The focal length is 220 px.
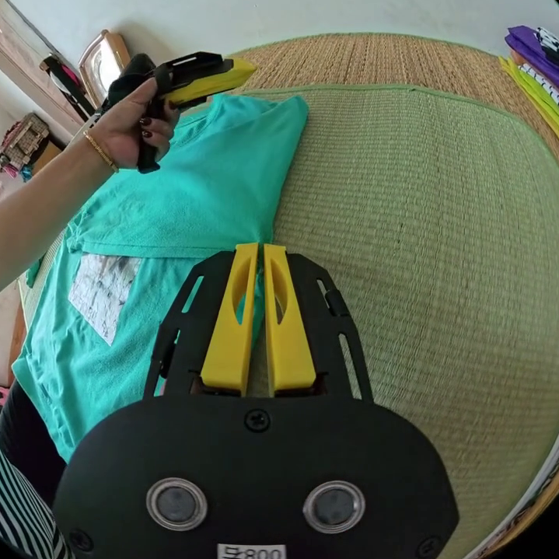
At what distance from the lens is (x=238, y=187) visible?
0.239m

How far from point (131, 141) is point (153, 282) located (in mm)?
171

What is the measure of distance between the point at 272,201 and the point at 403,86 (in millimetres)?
281

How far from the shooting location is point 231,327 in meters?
0.076

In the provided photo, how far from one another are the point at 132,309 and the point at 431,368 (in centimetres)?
32.9

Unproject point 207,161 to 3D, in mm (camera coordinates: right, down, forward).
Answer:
(-103, -170, 273)

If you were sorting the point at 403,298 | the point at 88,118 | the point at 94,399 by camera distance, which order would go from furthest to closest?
the point at 88,118 → the point at 94,399 → the point at 403,298

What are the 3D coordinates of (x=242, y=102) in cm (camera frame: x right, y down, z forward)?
(-5.7, -29.9, 28.9)

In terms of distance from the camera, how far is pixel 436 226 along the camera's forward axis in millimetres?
166

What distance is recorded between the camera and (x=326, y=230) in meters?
0.200

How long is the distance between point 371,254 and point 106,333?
35.5 cm

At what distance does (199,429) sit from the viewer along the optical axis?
45 mm

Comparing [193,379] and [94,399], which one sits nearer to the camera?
[193,379]

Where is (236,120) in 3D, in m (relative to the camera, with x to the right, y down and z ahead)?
(-0.064, -0.253, 0.287)

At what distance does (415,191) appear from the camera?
7.05 inches

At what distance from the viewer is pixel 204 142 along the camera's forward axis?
0.294 meters

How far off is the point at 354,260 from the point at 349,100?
24.1 cm

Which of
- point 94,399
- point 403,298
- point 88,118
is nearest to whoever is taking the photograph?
point 403,298

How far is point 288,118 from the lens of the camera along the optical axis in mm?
242

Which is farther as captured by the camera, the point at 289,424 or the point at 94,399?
the point at 94,399

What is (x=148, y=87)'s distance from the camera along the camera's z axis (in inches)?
5.20

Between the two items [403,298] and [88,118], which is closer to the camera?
[403,298]

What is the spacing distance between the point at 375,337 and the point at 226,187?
0.226m
